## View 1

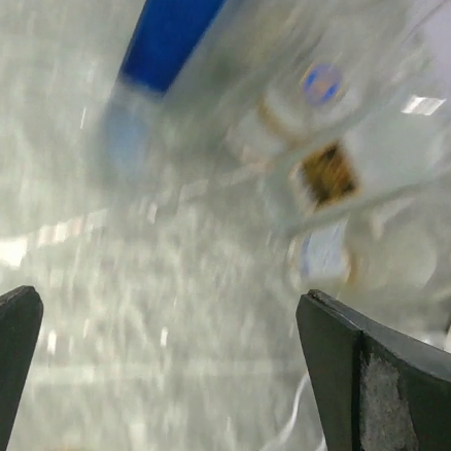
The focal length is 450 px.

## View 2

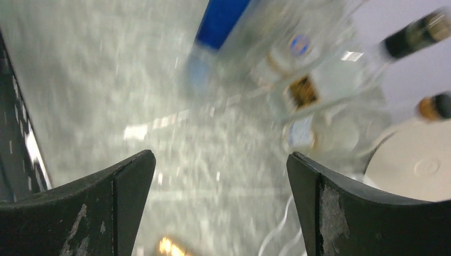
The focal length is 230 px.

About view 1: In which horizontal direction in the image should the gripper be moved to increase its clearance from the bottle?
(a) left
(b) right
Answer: (a)
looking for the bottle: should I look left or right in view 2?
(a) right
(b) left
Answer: (a)
